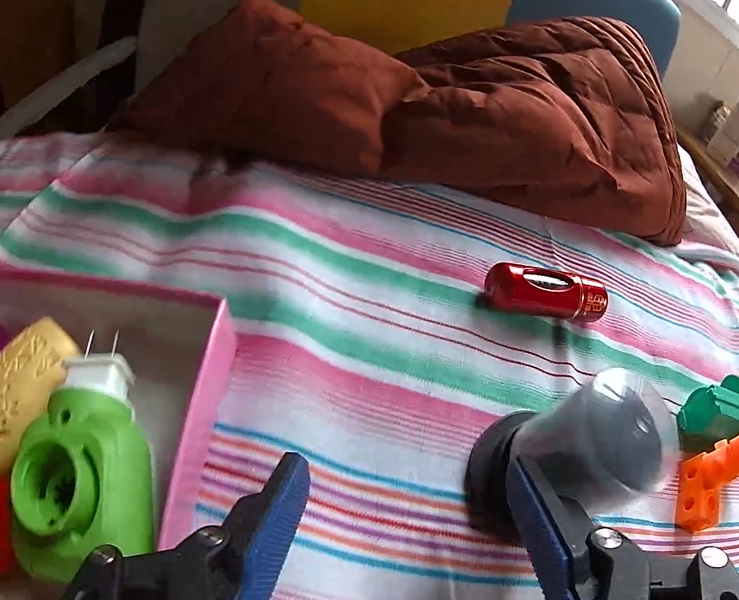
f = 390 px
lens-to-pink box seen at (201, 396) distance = 4.2 inches
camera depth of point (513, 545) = 4.6 inches
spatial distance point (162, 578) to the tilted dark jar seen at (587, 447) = 4.3 inches
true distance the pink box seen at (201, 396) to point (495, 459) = 4.2 inches
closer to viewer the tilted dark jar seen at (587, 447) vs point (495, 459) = the tilted dark jar seen at (587, 447)
